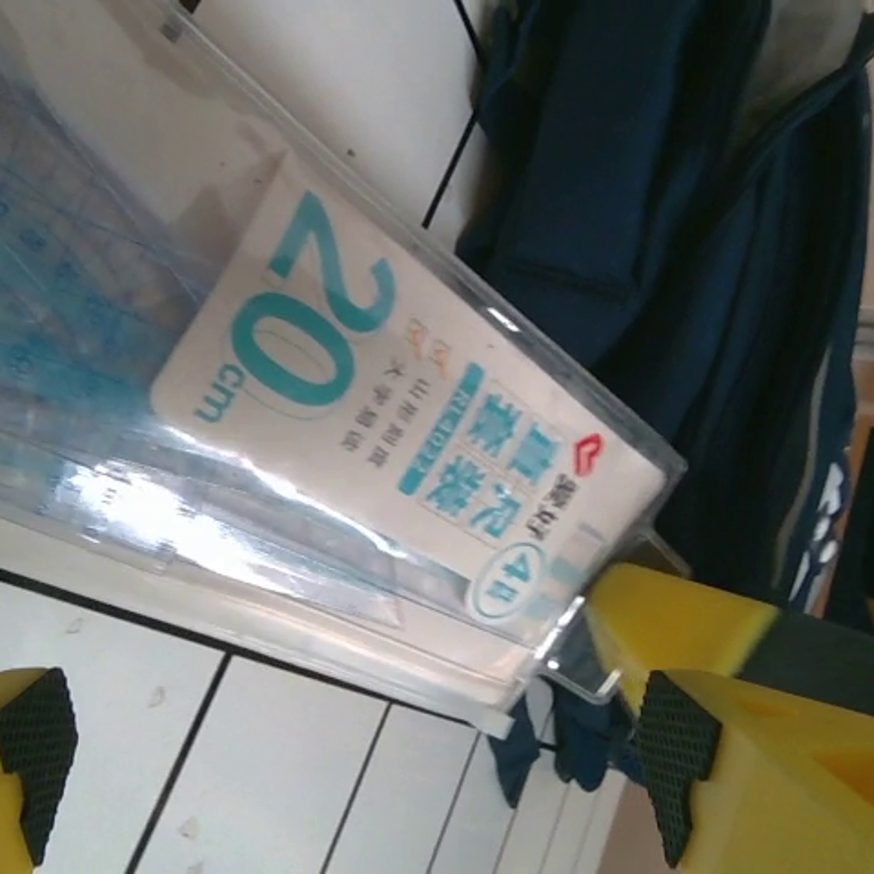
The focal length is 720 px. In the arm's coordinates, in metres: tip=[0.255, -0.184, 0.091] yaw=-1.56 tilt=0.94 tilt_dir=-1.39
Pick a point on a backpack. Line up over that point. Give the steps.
Backpack: pixel (676, 221)
Where the gripper would land: (22, 538)
Offset right in the picture ≈ 0.177 m
Offset up in the picture ≈ 0.056 m
Picture right, in the arm's axes = (cos(yaw), sin(yaw)) = (cos(-1.56), sin(-1.56)) = (0.011, -1.000)
Picture up, in the arm's axes = (-sin(yaw), cos(yaw)) = (1.000, 0.011)
Move = offset right * picture right + offset up * picture up = 0.177 * (0.011, -1.000) + 0.056 * (1.000, 0.011) = (0.058, -0.176) m
New position = tip + move = (0.255, -0.184) + (0.058, -0.176) = (0.313, -0.360) m
Length of the move = sqrt(0.058^2 + (-0.176)^2) = 0.185 m
Lined up already (within 0.02 m)? 0.185 >= 0.02, so no
